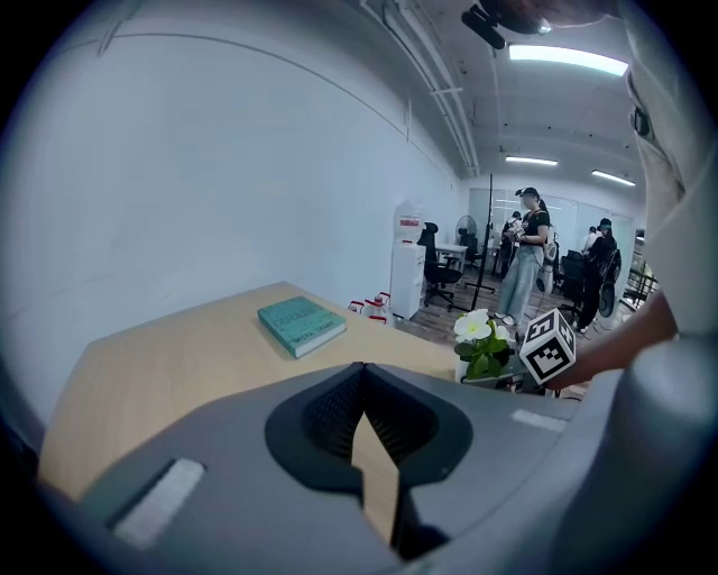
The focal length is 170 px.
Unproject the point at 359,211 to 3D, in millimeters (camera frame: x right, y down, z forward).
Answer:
(-10, -577, 1290)

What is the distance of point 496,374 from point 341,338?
0.355 m

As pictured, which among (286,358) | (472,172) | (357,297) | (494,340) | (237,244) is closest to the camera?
(494,340)

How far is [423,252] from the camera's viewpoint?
1.806 metres

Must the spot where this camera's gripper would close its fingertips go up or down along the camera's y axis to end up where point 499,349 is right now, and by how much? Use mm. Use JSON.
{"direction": "down", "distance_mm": 51}

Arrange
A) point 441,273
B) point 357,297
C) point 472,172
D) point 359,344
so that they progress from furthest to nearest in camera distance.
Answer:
point 472,172, point 441,273, point 357,297, point 359,344

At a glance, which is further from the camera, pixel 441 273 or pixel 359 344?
pixel 441 273

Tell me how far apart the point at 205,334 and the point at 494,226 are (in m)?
5.623

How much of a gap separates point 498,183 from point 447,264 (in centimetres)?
355.8

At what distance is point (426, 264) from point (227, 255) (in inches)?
84.62

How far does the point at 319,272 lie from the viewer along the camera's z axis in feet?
3.659

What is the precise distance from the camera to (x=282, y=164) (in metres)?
0.747

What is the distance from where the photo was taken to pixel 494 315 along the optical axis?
2052 mm

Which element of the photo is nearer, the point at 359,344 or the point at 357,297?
the point at 359,344

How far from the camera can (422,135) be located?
1.874m

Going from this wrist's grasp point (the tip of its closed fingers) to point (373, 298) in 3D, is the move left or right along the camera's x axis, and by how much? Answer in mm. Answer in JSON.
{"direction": "right", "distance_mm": 115}

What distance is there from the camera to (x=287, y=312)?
1.620ft

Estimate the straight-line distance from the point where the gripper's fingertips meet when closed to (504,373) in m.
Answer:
0.258

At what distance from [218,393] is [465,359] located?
0.464m

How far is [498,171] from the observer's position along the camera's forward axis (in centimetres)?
327.1

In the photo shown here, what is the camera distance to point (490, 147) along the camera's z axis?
292.3 centimetres

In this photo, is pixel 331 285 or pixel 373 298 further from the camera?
pixel 373 298

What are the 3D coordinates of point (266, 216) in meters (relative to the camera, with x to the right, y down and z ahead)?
(-0.480, -0.345, 0.765)

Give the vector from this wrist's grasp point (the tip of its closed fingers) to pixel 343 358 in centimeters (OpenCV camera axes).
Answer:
(-4.7, 11.9, 26.0)

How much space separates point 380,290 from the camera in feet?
5.857

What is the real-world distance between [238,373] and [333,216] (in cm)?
104.5

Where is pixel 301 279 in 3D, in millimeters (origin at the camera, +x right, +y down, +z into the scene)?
(-368, -30, 1013)
